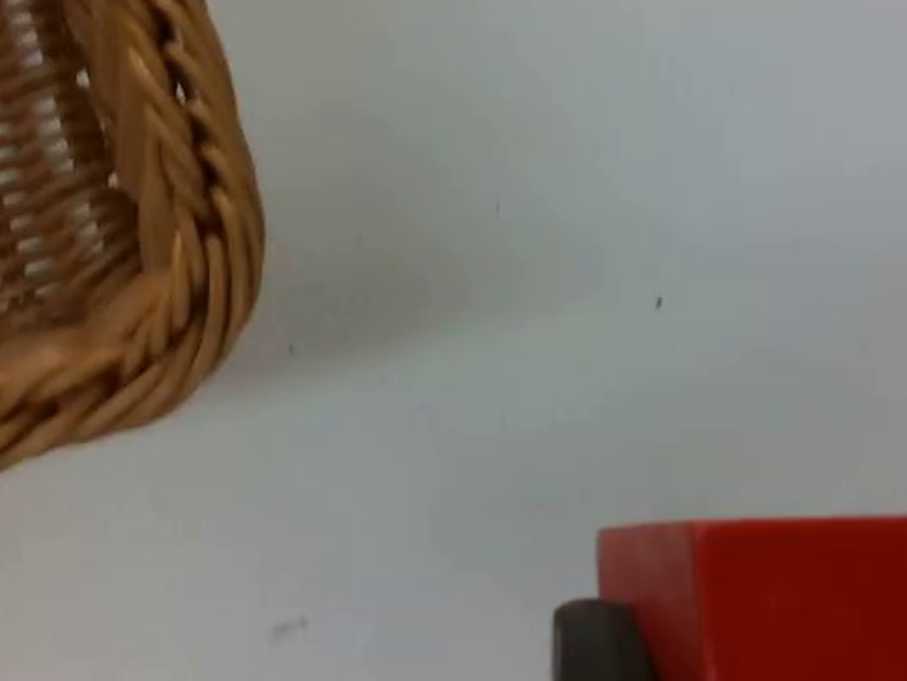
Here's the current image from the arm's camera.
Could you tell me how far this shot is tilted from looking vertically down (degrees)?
15°
